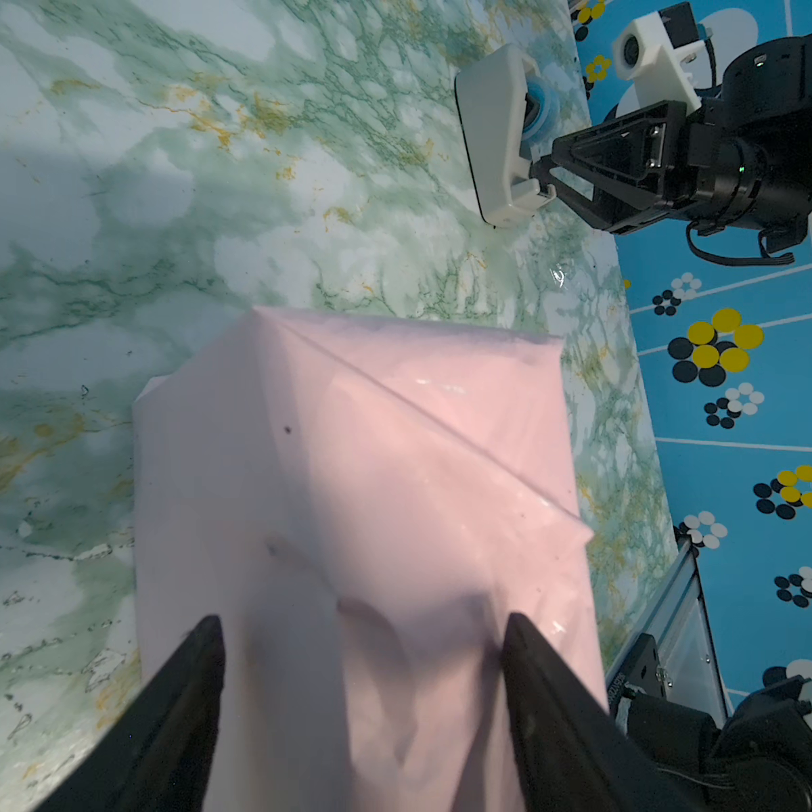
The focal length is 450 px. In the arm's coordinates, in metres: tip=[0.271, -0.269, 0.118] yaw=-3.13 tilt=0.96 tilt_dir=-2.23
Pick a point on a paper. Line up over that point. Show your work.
Paper: pixel (356, 509)
Going straight down, the gripper lands at: (355, 640)
Error right in the image: about -0.014 m
Error up in the image: about 0.025 m
Image right, in the arm's axes = (cos(yaw), sin(yaw)) = (cos(-3.13), sin(-3.13)) = (-1.000, -0.012)
Image up, in the arm's axes = (-sin(yaw), cos(yaw)) = (0.012, -1.000)
Move = error right * image right + error up * image up = -0.014 * (-1.000, -0.012) + 0.025 * (0.012, -1.000) = (0.014, -0.025) m
Target = tip + move = (0.271, -0.269) + (0.014, -0.025) = (0.285, -0.294) m
Length of the move = sqrt(0.014^2 + (-0.025)^2) = 0.029 m
Already lined up (within 0.02 m)? 0.029 >= 0.02, so no
